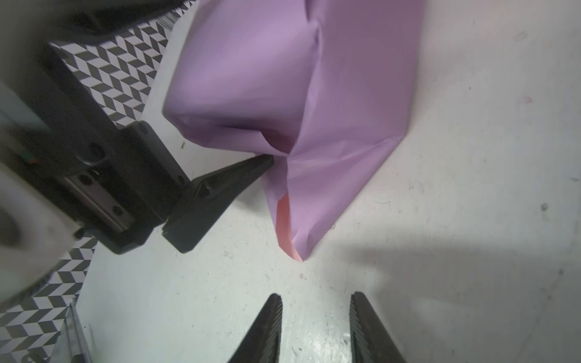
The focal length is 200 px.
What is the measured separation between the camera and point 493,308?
0.08m

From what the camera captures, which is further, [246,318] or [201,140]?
[246,318]

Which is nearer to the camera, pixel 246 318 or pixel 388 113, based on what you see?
pixel 388 113

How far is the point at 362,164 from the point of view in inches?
4.63

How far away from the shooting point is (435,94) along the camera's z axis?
0.11m

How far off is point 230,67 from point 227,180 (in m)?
0.07

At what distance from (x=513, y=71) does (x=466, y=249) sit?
0.08 m

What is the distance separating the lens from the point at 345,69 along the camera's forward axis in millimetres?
78

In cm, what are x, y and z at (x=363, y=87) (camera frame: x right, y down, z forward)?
(3.0, -3.9, 9.0)

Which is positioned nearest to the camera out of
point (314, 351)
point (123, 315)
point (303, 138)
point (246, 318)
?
point (303, 138)

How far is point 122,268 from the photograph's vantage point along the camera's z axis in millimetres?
328

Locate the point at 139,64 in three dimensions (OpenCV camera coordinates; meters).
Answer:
(-0.442, -0.309, 0.576)

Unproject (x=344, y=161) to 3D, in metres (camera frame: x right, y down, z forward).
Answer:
(0.029, -0.010, 0.117)

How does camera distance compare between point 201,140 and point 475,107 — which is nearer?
point 475,107

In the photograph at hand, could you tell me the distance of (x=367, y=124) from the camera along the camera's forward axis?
102mm

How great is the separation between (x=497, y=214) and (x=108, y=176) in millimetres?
185

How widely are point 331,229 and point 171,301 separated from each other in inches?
7.98

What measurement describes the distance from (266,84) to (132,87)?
2.285 feet

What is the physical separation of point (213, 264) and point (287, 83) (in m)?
0.17

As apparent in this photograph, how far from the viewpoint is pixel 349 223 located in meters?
0.12

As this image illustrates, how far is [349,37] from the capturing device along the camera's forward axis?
7.4cm

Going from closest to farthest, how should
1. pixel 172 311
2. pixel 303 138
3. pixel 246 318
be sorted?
1. pixel 303 138
2. pixel 246 318
3. pixel 172 311

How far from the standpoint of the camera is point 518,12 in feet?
0.32
